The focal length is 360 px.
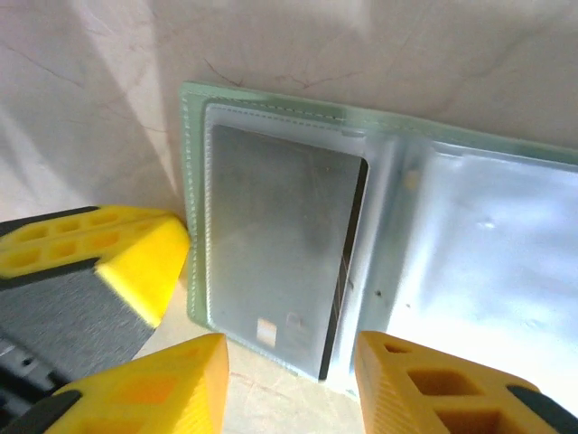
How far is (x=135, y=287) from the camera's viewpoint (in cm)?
12.0

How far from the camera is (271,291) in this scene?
128mm

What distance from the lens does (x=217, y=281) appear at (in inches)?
5.73

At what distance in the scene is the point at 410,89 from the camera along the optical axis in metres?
0.092

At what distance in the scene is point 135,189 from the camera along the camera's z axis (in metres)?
0.159

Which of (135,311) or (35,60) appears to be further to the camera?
(35,60)

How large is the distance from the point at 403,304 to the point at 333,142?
0.051m

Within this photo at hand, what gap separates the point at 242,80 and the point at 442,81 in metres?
0.061

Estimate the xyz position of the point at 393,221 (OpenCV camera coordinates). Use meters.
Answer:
(0.030, 0.001, 0.098)

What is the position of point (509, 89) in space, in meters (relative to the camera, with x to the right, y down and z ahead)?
(0.053, -0.030, 0.082)

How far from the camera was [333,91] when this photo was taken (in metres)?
0.102

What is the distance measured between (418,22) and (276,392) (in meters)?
0.152

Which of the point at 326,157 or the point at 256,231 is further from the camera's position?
the point at 256,231

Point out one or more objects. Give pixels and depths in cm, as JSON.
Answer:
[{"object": "grey card", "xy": [276, 244], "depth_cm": 12.0}]

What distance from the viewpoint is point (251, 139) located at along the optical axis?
0.366 feet

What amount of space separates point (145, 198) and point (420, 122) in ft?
0.389

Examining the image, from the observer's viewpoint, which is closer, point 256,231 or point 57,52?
point 256,231

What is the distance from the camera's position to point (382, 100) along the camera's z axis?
0.097 meters
